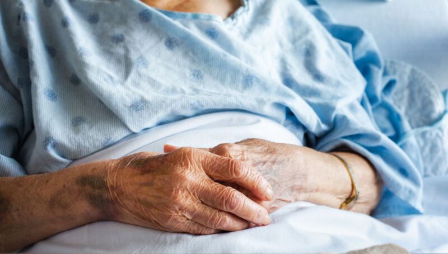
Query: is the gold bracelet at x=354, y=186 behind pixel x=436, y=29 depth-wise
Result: No.
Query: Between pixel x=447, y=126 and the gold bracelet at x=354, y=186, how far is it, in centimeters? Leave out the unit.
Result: 20.0
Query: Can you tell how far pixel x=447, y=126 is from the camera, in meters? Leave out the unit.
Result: 0.646
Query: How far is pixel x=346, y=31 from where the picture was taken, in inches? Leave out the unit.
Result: 26.9
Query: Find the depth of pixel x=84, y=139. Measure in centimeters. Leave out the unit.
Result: 46.8
